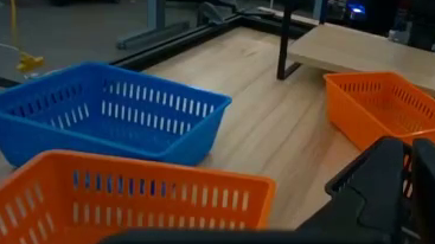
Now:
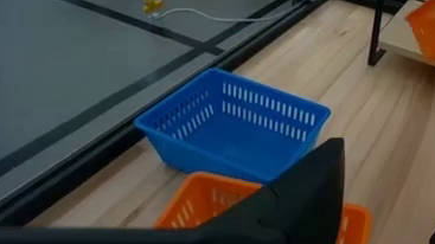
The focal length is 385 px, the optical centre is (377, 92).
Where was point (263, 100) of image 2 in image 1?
[153, 94]
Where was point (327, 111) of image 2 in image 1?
[227, 100]
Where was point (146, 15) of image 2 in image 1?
[22, 76]
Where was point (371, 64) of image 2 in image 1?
[281, 78]
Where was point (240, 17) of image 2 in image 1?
hidden
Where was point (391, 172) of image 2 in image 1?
[302, 167]
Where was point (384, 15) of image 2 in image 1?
[295, 42]
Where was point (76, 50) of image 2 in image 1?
out of view
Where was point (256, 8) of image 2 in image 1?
hidden
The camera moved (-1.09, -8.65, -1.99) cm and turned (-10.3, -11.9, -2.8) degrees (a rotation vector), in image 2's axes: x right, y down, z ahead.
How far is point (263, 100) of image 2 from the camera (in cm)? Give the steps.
In image 1: (153, 94)
Lens distortion: small
Corrected for the turn = (153, 94) rotated by (10.3, 11.9, 2.8) degrees = (249, 19)
Shift in y = 19 - 100 = -81 px
Pixels from centre = 19 - 92 = -73 px
Depth = (focal length * move down - pixels from centre * move ahead) / shift = (385 * (-8.65) - (-73) * (-1.99)) / (-81) = (-3330.25 - 145.27) / (-81) = -3475.52 / (-81) = 42.9 cm
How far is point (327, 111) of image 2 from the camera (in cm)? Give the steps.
In image 1: (227, 100)
Lens distortion: small
Corrected for the turn = (227, 100) rotated by (10.3, 11.9, 2.8) degrees = (314, 26)
Shift in y = 26 - 111 = -85 px
Pixels from centre = 26 - 92 = -66 px
Depth = (focal length * move down - pixels from centre * move ahead) / shift = (385 * (-8.65) - (-66) * (-1.99)) / (-85) = (-3330.25 - 131.34) / (-85) = -3461.59 / (-85) = 40.7 cm
